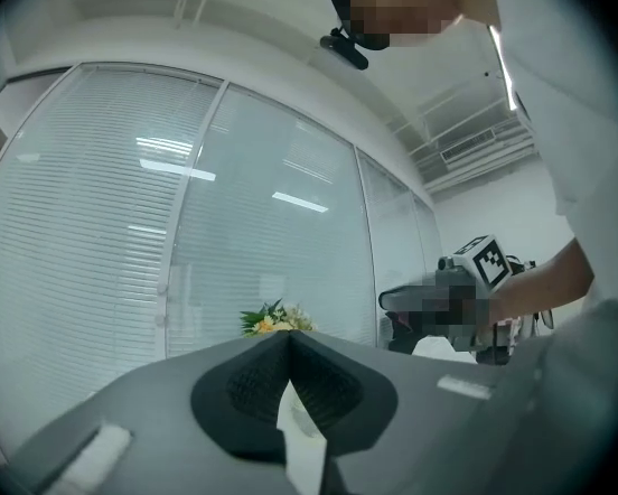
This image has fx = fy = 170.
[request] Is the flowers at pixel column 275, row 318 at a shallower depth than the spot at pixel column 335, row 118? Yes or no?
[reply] Yes.
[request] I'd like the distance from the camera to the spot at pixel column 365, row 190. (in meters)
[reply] 1.211 meters.
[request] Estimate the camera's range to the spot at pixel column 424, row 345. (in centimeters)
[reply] 76.7 centimeters.
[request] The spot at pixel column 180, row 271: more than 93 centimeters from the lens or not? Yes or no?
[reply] No.
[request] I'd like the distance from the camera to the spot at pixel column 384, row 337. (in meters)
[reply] 0.981 meters.
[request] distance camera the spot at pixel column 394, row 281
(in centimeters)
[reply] 118.8 centimeters.
